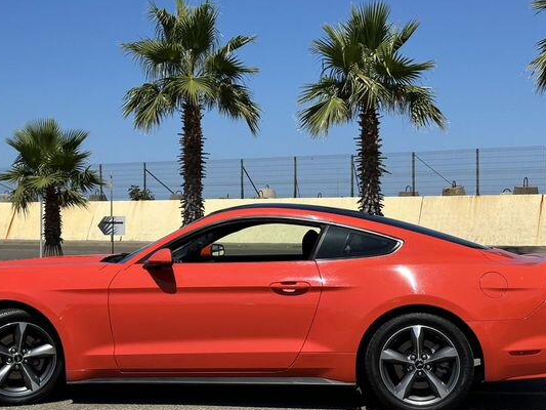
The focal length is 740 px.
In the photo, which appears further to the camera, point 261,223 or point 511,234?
point 511,234

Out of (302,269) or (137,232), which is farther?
(137,232)

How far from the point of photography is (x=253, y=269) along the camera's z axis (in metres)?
5.26

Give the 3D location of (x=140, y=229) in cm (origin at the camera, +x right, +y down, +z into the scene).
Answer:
(-574, 104, 3201)

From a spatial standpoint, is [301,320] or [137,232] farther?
[137,232]

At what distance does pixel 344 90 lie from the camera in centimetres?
1705

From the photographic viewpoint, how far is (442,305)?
5080 mm

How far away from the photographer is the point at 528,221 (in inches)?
1010

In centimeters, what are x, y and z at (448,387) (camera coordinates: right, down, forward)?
(120, 125, 509)

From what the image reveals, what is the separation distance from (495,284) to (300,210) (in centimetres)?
148

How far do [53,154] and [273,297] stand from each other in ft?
45.6

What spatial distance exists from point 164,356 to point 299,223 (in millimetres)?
1378

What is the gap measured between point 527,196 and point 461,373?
74.0 ft

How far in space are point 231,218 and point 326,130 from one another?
11582mm

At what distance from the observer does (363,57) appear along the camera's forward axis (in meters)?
16.9

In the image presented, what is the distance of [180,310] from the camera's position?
5.18 m

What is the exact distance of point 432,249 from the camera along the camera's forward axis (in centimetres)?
529

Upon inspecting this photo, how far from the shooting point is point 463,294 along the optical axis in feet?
16.7

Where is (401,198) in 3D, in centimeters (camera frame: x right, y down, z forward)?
(486, -25, 2837)

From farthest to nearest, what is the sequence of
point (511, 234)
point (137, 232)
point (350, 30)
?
point (137, 232) > point (511, 234) > point (350, 30)

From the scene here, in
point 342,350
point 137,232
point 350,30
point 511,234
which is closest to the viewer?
point 342,350

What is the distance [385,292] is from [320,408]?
1.03 meters

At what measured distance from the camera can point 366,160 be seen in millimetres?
17028
